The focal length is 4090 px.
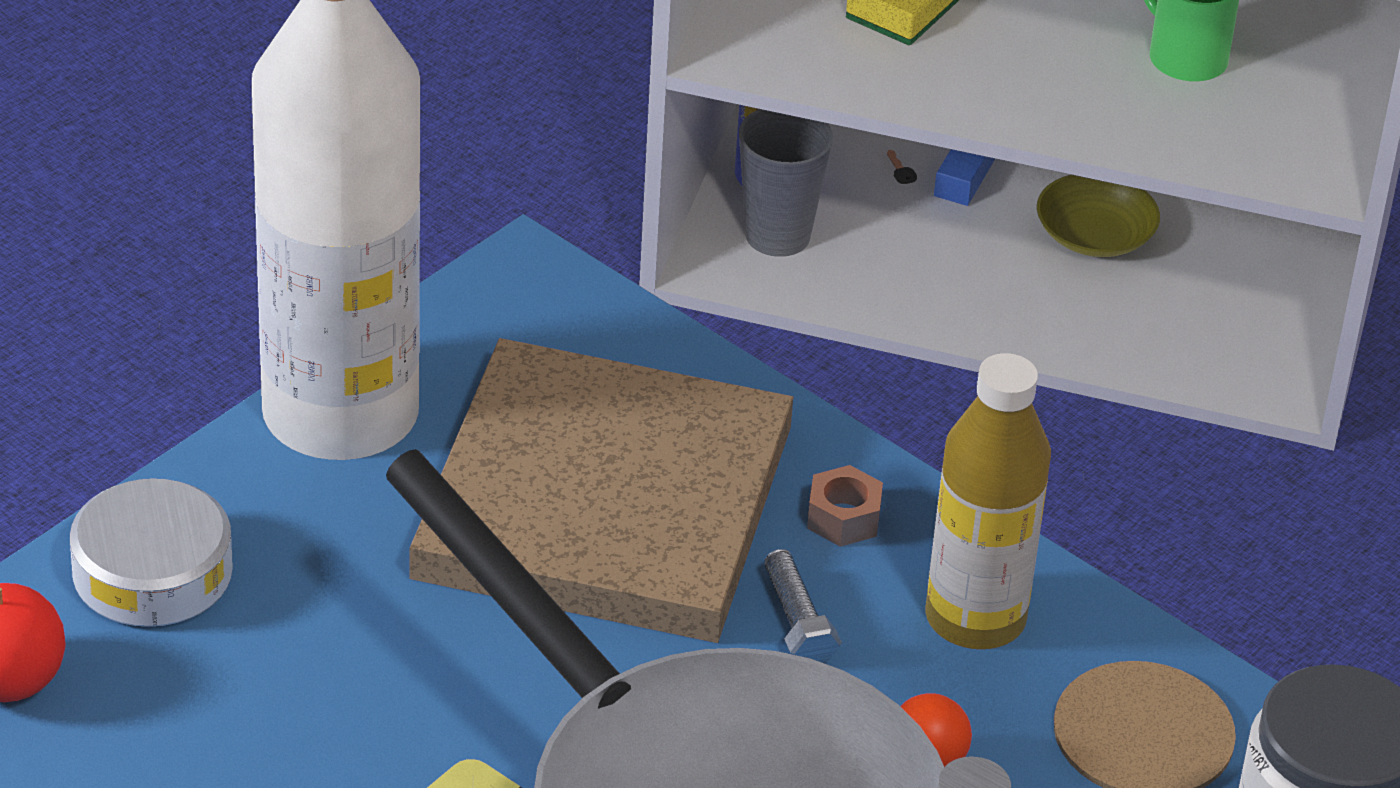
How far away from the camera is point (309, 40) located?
6.910 ft

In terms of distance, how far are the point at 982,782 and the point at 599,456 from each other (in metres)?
0.59

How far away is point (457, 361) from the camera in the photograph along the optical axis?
233.7cm

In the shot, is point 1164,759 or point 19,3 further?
point 19,3

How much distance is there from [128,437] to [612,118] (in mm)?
597

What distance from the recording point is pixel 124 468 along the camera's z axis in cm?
336.9

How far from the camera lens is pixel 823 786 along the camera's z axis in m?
2.06

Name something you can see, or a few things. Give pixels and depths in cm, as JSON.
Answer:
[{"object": "bottle", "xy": [990, 510], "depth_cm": 211.8}, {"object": "nut", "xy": [844, 492], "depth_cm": 226.0}]

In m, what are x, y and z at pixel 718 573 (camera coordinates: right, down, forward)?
(0.010, 0.096, 2.185)

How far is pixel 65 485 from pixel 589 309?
1084 millimetres

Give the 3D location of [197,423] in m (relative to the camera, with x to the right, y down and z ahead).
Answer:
(-0.419, 0.025, 3.413)

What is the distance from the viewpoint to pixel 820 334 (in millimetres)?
3529

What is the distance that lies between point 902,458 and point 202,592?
40.4 centimetres

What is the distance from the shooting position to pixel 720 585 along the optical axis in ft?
7.15

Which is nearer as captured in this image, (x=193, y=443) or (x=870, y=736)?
(x=870, y=736)

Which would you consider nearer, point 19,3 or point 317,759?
point 317,759

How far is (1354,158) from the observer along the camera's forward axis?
132.01 inches

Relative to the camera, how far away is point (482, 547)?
2037 millimetres
